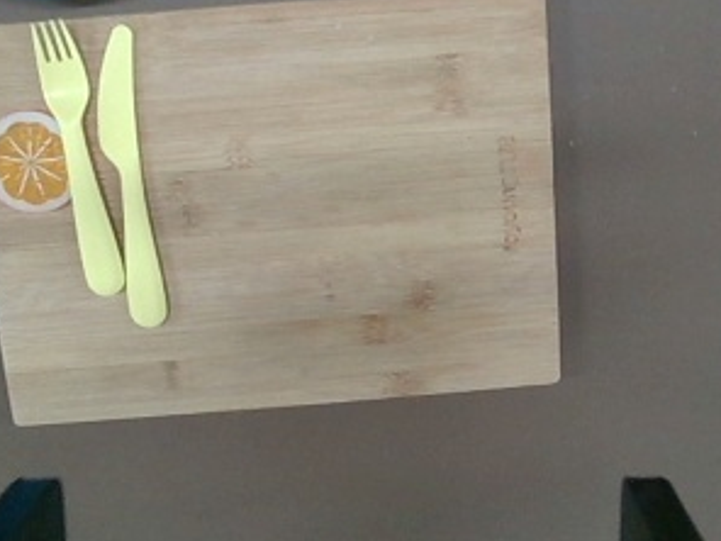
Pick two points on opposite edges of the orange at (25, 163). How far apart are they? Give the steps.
Real span ~ 5.5 cm
Opposite edges: (21, 112), (29, 209)
Span in pixels = sqrt((29 - 21)**2 + (209 - 112)**2) = 97 px
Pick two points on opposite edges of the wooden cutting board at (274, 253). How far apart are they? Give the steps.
Real span ~ 23.5 cm
Opposite edges: (257, 5), (285, 403)
Span in pixels = sqrt((285 - 257)**2 + (403 - 5)**2) = 399 px
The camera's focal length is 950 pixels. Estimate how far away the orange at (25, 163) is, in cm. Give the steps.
Distance = focal length * real span / span in pixels = 950 * 5.5 / 97 = 53.9 cm
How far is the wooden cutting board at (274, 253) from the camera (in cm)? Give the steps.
Distance = focal length * real span / span in pixels = 950 * 23.5 / 399 = 56.0 cm
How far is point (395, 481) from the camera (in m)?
0.588
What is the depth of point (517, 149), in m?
0.538
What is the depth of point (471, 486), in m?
0.591
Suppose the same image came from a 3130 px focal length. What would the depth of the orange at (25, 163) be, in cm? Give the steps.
Distance = focal length * real span / span in pixels = 3130 * 5.5 / 97 = 177.5 cm
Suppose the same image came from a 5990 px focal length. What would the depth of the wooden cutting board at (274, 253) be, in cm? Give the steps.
Distance = focal length * real span / span in pixels = 5990 * 23.5 / 399 = 352.8 cm
